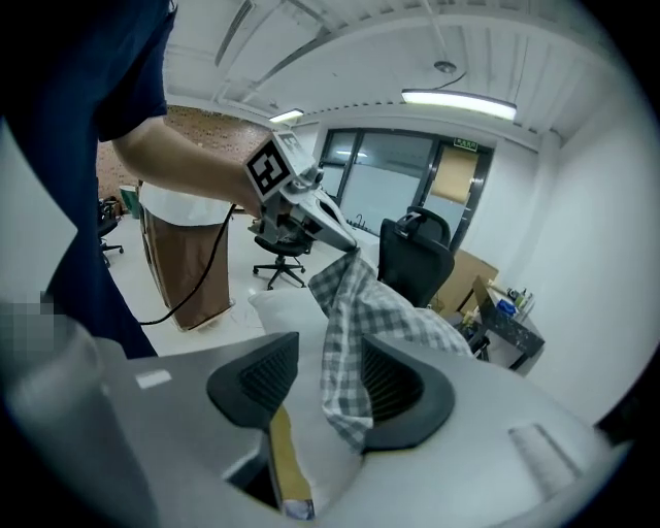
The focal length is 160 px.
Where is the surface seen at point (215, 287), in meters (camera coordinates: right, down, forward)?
(-0.734, 0.184, 0.848)

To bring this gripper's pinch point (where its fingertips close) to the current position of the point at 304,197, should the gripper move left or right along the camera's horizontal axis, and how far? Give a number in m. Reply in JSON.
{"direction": "left", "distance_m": 0.028}

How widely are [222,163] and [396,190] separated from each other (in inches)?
117.34

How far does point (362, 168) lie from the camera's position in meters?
2.976

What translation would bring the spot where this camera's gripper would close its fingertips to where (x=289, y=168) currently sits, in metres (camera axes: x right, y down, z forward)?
(-0.040, -0.155, 0.053)

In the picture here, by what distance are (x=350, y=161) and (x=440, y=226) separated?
318.6cm

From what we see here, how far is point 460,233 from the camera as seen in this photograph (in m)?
2.014

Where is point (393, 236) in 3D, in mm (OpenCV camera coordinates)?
(346, -119, 823)

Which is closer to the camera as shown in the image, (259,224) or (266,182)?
(266,182)

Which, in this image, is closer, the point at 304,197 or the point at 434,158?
the point at 304,197

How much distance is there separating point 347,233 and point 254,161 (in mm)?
160

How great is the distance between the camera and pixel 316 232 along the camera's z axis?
213 mm

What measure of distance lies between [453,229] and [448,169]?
988 millimetres

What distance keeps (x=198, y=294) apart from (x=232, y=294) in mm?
647

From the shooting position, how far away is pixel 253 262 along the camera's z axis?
194.4 cm

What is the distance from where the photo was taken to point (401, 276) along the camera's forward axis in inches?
32.85

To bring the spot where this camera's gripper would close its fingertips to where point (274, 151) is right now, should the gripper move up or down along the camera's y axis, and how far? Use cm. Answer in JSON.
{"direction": "up", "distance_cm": 17.7}

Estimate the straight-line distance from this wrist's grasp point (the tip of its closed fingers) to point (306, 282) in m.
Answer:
1.870

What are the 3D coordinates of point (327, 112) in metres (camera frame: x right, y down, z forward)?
(-0.079, -3.359, 2.822)

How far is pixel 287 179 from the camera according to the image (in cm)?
16.5

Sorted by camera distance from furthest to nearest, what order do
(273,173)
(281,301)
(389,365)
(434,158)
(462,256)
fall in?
(434,158) → (462,256) → (281,301) → (273,173) → (389,365)

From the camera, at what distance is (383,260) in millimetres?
976

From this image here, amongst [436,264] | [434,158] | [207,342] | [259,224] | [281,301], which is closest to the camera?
[259,224]

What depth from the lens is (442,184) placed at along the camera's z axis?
2.079m

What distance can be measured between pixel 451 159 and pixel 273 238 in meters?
3.061

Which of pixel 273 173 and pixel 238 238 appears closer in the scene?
pixel 273 173

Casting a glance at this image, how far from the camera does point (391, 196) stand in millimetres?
2669
